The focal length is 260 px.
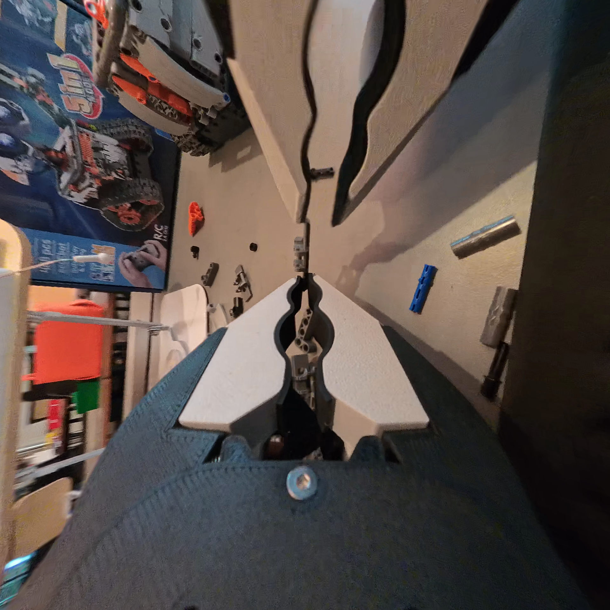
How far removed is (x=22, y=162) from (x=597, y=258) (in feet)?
1.556

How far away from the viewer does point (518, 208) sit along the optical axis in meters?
0.104

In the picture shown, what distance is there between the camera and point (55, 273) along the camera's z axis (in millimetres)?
319

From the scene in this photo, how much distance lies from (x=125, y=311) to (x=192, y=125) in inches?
156.50

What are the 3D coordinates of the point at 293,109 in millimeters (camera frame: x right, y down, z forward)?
(-4, -60, 79)

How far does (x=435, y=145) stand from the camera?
12.8 centimetres

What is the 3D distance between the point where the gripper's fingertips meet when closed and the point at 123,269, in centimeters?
33.5

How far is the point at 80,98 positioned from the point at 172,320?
0.285 m

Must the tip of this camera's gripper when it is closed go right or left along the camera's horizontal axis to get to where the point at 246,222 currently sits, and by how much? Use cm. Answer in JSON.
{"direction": "left", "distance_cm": 5.7}

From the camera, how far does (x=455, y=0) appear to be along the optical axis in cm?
6.3

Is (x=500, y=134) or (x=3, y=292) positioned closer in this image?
(x=500, y=134)

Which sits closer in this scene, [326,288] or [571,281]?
[571,281]

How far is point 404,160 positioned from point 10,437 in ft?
1.159

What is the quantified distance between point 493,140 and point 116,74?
26.3cm

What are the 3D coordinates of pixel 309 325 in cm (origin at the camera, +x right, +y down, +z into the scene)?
(0.3, 1.4, 17.4)

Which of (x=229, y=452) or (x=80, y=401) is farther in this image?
(x=80, y=401)

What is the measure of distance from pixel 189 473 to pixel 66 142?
42.6cm

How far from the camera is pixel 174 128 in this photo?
0.242 meters

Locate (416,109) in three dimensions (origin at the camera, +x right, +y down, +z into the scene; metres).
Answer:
(0.035, -0.062, 0.081)

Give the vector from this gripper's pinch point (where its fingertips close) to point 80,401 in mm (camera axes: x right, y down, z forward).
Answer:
(-1314, 581, 1349)

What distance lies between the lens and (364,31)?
0.526 feet

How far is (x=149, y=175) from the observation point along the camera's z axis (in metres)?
0.360

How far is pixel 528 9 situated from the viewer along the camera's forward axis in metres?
0.105

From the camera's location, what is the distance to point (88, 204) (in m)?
0.325

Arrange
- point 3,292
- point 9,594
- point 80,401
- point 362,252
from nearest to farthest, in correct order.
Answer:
1. point 362,252
2. point 3,292
3. point 80,401
4. point 9,594

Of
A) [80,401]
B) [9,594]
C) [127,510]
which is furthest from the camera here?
[9,594]

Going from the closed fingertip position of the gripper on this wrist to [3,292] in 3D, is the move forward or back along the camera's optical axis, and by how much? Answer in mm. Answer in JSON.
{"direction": "forward", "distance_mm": 68}
